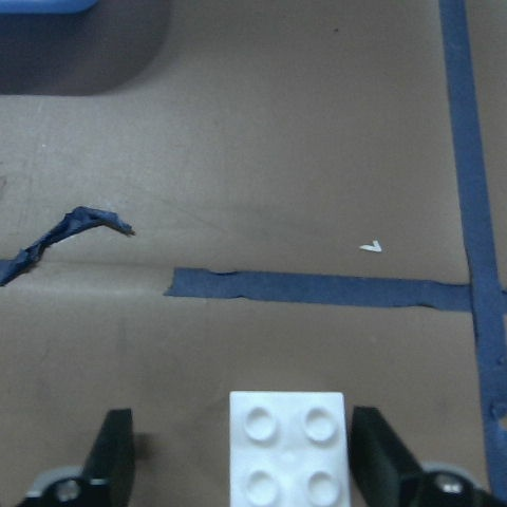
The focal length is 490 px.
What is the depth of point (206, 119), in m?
0.188
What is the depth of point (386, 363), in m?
0.160
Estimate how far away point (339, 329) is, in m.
0.163
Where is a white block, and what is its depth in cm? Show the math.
Position in the image: (288, 435)
Opposite edges: (230, 449), (346, 449)
Span in the image = 346 - 230 = 116 px
Real span: about 3.2 cm
Depth = focal length * real span / span in the image = 490 * 3.2 / 116 = 13.5 cm
